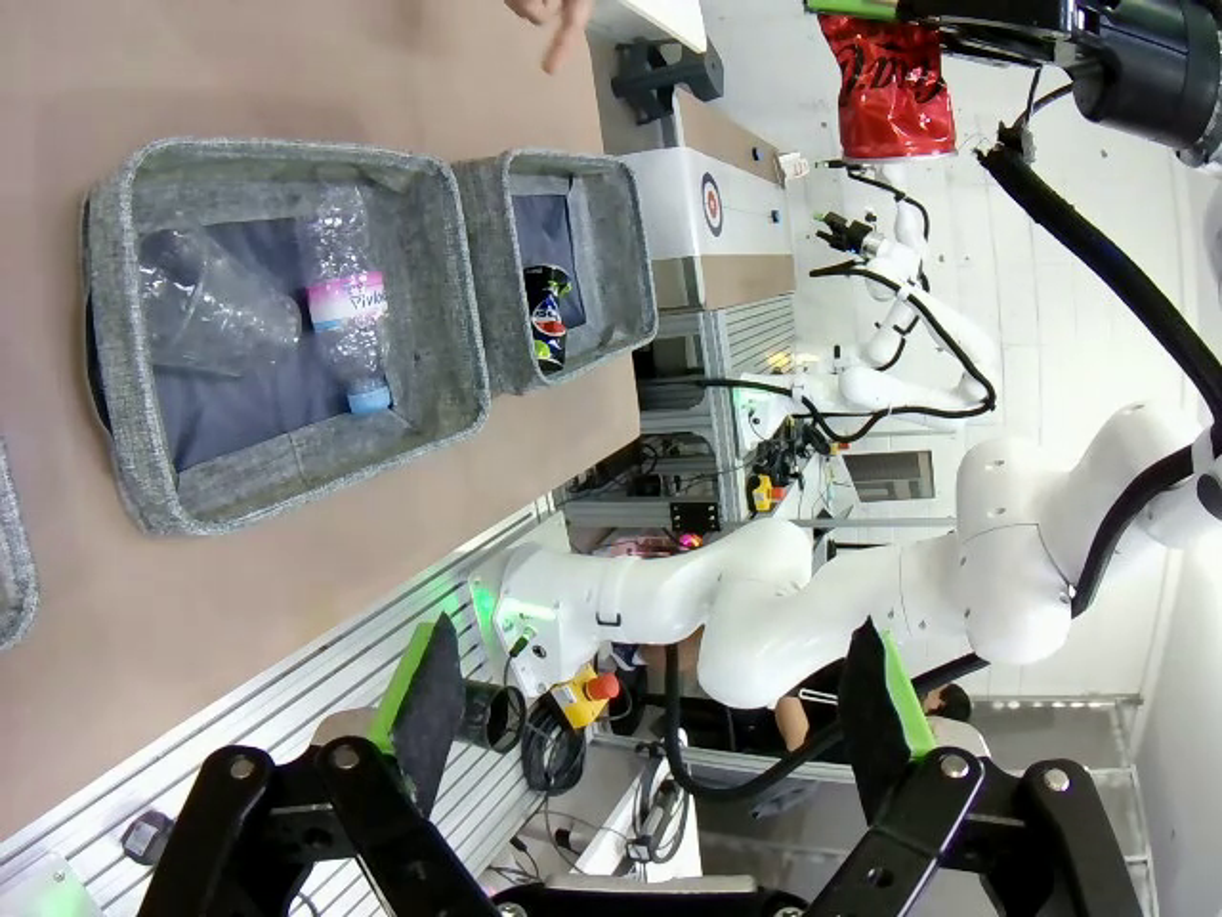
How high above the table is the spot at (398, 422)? 1.6 cm
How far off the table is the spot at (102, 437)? 0.0 cm
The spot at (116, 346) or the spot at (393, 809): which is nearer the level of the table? the spot at (116, 346)
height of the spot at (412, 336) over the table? 2.0 cm
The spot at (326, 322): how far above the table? 4.4 cm
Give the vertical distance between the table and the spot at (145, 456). 6.3 cm
